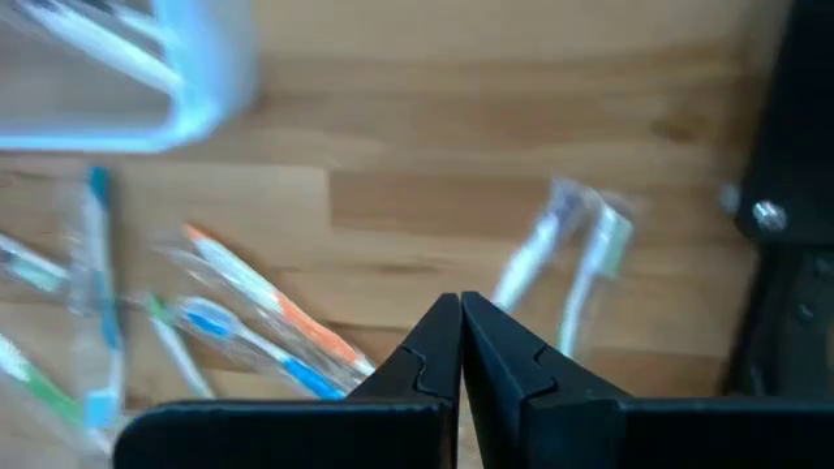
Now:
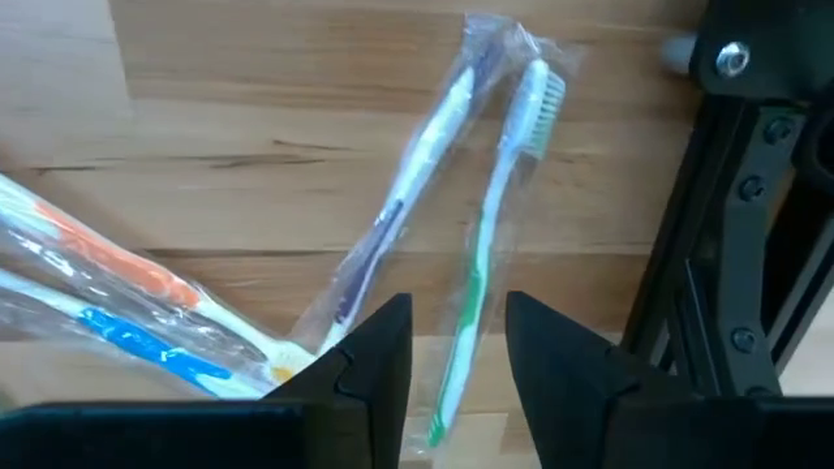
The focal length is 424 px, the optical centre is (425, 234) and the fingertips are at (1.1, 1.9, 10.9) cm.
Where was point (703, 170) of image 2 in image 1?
[763, 292]
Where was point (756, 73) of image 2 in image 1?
[795, 228]
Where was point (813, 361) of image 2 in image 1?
out of view
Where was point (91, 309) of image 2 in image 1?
[293, 360]
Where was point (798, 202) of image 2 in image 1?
out of view
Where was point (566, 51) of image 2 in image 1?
[632, 202]
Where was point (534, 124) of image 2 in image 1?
[605, 253]
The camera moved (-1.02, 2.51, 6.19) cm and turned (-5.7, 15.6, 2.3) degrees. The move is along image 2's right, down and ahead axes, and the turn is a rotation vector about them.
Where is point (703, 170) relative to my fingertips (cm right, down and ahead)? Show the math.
Same point in image 1: (763, 292)
Lens distortion: small
Without the rotation = (763, 292) rotated by (5.7, -15.6, -2.3) degrees = (604, 234)
Parallax in x = 604 − 703 = -99 px
Pixels from centre = 604 − 425 = 179 px
Depth = (focal length × move right − pixels from centre × move ahead) / parallax = (424 × (-1.02) − 179 × 6.19) / (-99) = (-432.48 − 1108.01) / (-99) = -1540.49 / (-99) = 15.6 cm
Right of the camera = (x − centre x) × depth / focal length = (703 − 425) × 15.6 / 424 = 10.2 cm
Down from the camera = (y − centre y) × depth / focal length = (170 − 234) × 15.6 / 424 = -2.4 cm
From the fingertips = (right, down, depth) − fingertips = (10.2, -2.4, 15.6) − (1.1, 1.9, 10.9) = (9.1, -4.3, 4.7) cm
Would closing now pinch that exact spot? no
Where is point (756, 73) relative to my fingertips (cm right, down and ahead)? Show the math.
Same point in image 1: (795, 228)
Lens distortion: small
Without the rotation = (795, 228) rotated by (5.7, -15.6, -2.3) degrees = (628, 179)
Parallax in x = 628 − 756 = -128 px
Pixels from centre = 628 − 425 = 203 px
Depth = (focal length × move right − pixels from centre × move ahead) / parallax = (424 × (-1.02) − 203 × 6.19) / (-128) = (-432.48 − 1256.57) / (-128) = -1689.05 / (-128) = 13.2 cm
Right of the camera = (x − centre x) × depth / focal length = (756 − 425) × 13.2 / 424 = 10.3 cm
Down from the camera = (y − centre y) × depth / focal length = (73 − 234) × 13.2 / 424 = -5.0 cm
From the fingertips = (right, down, depth) − fingertips = (10.3, -5.0, 13.2) − (1.1, 1.9, 10.9) = (9.2, -6.9, 2.3) cm
Would closing now pinch that exact spot? no
